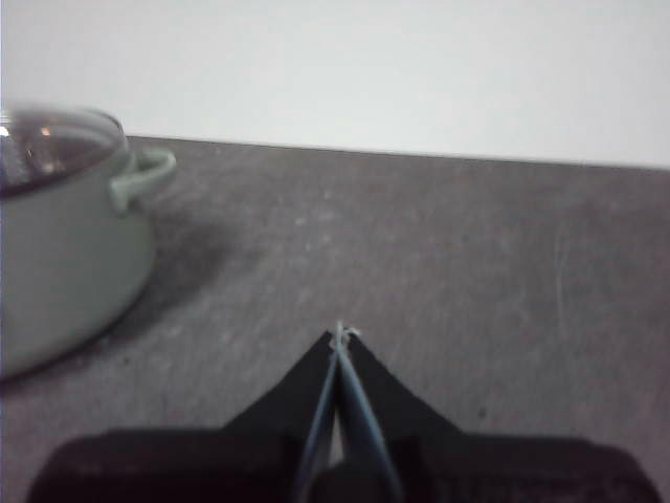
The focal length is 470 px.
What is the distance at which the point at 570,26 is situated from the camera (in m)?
0.634

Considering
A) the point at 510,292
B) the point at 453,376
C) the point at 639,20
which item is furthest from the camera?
the point at 639,20

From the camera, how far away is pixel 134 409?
1.003 ft

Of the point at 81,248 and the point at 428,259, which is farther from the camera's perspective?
the point at 428,259

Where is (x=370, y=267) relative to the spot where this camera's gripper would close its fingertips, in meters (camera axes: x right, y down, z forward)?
(0.026, -0.009, 0.324)

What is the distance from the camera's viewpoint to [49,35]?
75.9 centimetres

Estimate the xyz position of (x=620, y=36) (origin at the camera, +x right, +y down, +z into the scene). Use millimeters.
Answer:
(368, -285, 629)

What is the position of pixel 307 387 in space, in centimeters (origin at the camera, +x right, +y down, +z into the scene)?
(-0.7, 2.8, 9.5)

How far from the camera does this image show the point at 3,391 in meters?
0.315

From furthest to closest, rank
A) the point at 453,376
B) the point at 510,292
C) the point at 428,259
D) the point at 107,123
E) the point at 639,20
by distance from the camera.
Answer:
the point at 639,20, the point at 428,259, the point at 510,292, the point at 107,123, the point at 453,376

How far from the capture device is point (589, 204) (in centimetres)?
58.5

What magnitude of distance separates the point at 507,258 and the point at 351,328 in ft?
0.635

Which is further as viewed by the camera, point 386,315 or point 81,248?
point 386,315

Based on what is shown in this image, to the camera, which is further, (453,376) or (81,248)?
(453,376)

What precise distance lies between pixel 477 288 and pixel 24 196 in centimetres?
34.9

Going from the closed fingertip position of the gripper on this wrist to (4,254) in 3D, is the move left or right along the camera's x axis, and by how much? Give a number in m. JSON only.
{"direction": "left", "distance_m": 0.195}

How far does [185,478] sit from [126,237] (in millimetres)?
327

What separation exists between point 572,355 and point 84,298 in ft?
1.144

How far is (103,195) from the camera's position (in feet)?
1.047

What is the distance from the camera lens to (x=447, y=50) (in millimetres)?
675

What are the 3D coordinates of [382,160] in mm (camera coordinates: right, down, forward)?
(60, -137, 726)

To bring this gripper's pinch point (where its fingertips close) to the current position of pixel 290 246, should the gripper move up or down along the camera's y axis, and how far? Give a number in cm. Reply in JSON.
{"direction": "up", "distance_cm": 2.9}

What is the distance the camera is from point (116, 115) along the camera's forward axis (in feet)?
2.658

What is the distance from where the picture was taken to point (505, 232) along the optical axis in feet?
1.713

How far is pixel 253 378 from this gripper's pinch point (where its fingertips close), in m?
0.215

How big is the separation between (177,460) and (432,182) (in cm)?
62.4

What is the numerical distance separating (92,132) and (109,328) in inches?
6.37
